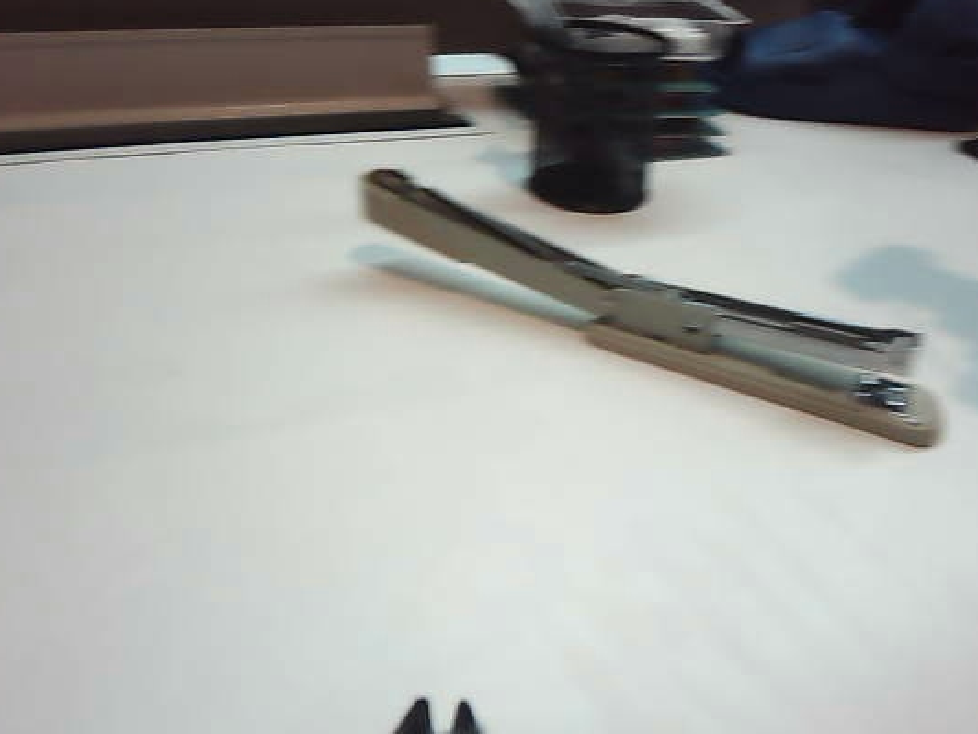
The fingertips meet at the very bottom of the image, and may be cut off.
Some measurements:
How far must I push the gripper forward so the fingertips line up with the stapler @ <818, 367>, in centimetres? 26.6 centimetres
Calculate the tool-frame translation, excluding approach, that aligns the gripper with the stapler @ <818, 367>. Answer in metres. right 0.138 metres and down 0.088 metres
